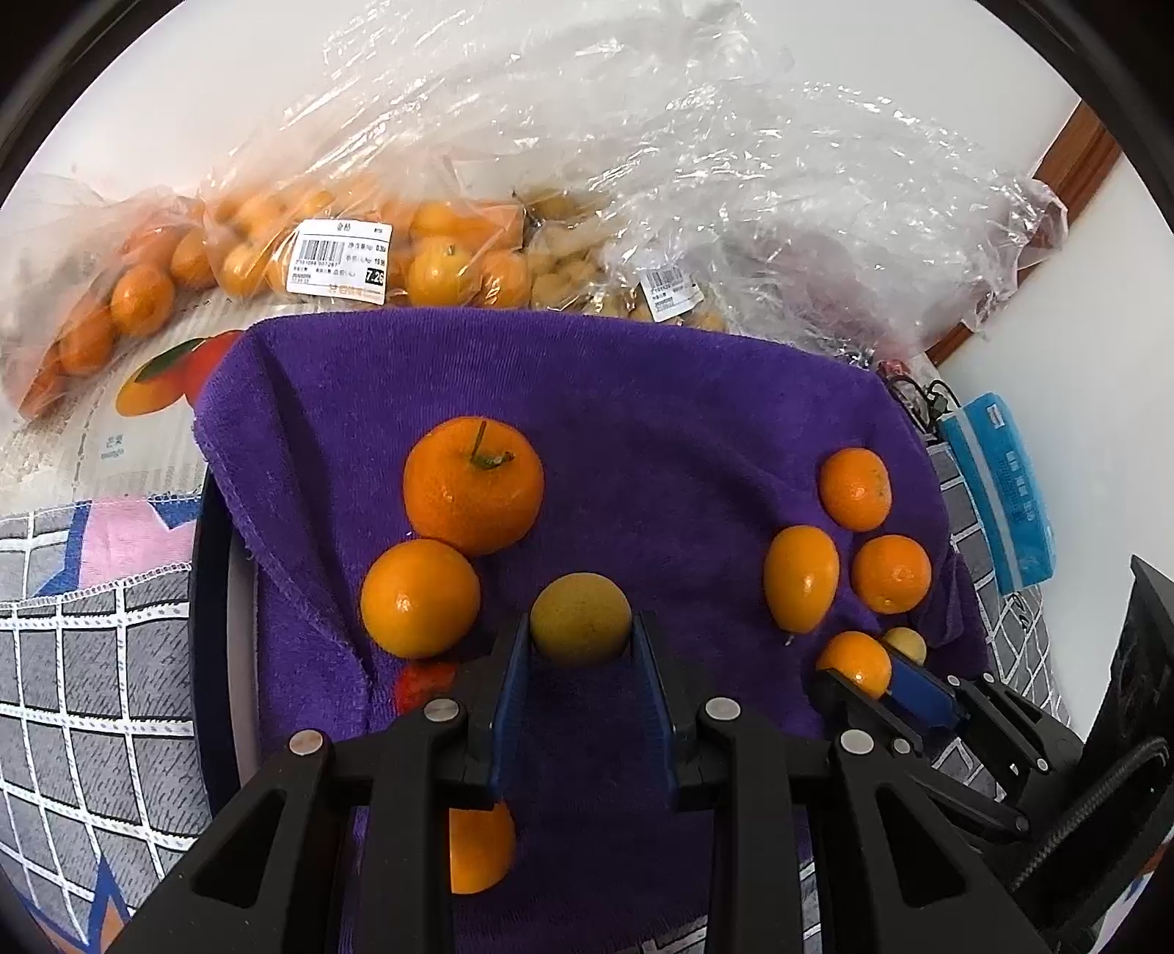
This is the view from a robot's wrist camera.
1. To reach the dull yellow-green round fruit located at (580, 619) in this image, which way should the purple towel located at (661, 410) go vertically?
(A) down
(B) up
(A)
2. Using the wrist camera's axes, express the position of the dull yellow-green round fruit located at (580, 619) relative to the small red fruit located at (423, 683) as left/right, up/down and forward/back distances.
(A) left by 4.2 cm; up by 1.8 cm; forward by 0.2 cm
(B) right by 4.2 cm; up by 1.8 cm; forward by 0.2 cm
(B)
3. If the smaller orange located at (420, 599) were picked up and set down at the purple towel located at (661, 410), which way would it have moved across the image: left or right?
(A) right
(B) left
(A)
4. As the image shows it, is the purple towel located at (661, 410) left or right of the stemmed mandarin?
(A) right
(B) left
(A)
